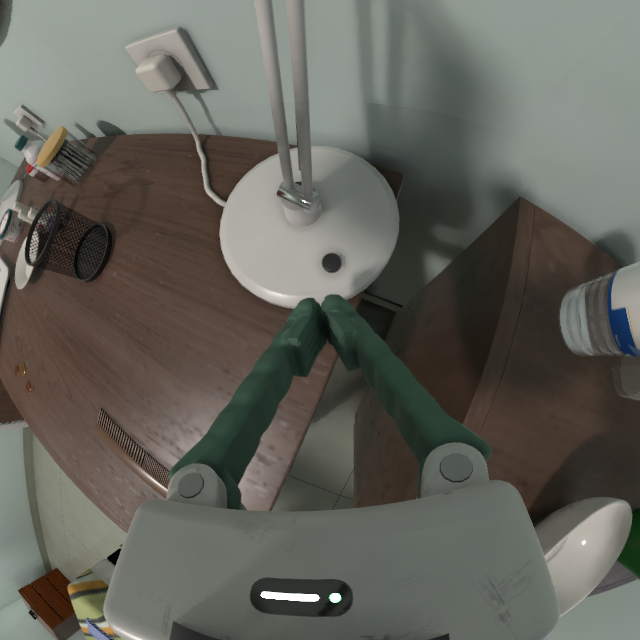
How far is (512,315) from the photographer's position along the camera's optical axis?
18.4 cm

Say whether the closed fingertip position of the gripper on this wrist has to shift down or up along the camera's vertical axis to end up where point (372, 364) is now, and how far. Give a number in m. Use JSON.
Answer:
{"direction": "down", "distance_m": 0.020}

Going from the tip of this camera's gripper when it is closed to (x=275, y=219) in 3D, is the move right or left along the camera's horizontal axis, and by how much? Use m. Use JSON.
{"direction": "left", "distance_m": 0.042}

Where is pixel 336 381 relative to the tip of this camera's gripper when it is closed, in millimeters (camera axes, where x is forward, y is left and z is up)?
(803, -56, -221)

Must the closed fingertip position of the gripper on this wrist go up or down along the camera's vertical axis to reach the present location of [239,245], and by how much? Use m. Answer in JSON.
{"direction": "up", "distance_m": 0.066}

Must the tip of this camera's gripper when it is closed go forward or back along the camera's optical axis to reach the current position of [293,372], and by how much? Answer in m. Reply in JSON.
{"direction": "back", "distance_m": 0.034}

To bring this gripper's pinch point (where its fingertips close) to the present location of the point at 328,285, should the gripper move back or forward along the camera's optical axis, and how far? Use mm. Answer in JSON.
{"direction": "forward", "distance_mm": 49}

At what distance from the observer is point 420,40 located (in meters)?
0.106

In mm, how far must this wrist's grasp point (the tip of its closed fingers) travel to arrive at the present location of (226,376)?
125

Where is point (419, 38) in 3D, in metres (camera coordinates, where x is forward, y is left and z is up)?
(0.105, -0.064, 0.181)

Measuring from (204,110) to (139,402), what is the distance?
1.146 feet

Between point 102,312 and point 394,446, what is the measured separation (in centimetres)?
40.9

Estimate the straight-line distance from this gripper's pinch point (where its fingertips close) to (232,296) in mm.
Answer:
116

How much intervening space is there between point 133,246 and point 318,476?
98.2cm

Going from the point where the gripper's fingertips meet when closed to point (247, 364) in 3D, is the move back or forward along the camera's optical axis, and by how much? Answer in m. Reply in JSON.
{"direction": "forward", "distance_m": 0.068}

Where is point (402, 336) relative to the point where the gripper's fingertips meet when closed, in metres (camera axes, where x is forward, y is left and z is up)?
(0.454, -0.190, -0.040)

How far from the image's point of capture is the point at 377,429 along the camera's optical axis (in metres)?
0.477

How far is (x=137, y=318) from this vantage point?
0.868 ft

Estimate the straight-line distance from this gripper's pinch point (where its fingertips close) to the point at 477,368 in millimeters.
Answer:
130

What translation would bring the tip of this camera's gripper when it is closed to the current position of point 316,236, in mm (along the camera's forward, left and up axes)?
(51, 6, 69)
